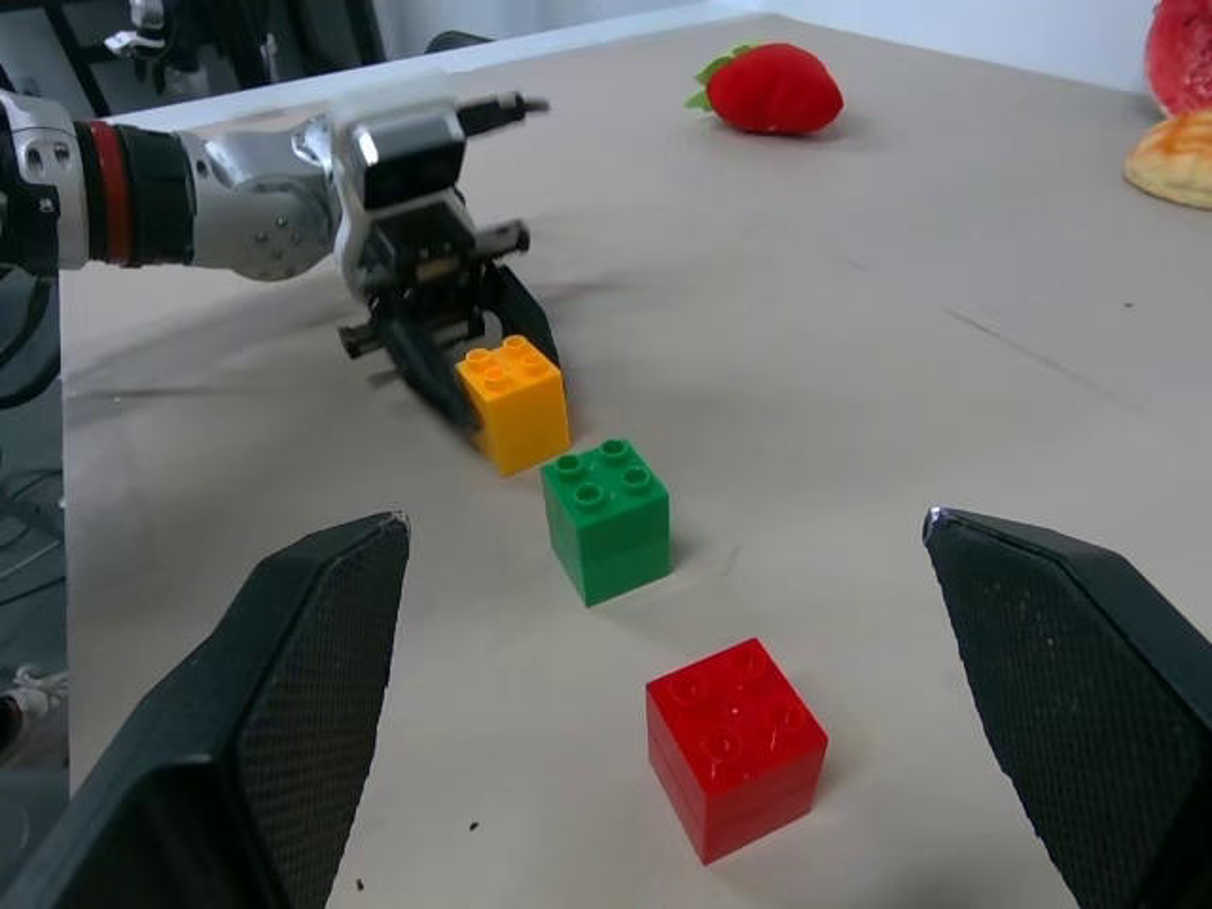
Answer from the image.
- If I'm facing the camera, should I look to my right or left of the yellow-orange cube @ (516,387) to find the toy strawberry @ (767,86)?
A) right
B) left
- B) left
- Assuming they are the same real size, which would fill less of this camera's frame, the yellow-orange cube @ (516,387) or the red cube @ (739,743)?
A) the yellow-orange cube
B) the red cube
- A) the yellow-orange cube
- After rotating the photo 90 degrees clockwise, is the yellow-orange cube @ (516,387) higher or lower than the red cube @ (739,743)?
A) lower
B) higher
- B) higher
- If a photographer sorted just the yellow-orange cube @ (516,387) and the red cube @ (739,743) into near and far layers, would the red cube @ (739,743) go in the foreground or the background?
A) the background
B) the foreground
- B) the foreground
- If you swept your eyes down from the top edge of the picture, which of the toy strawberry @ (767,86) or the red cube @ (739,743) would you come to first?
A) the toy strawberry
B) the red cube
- A) the toy strawberry
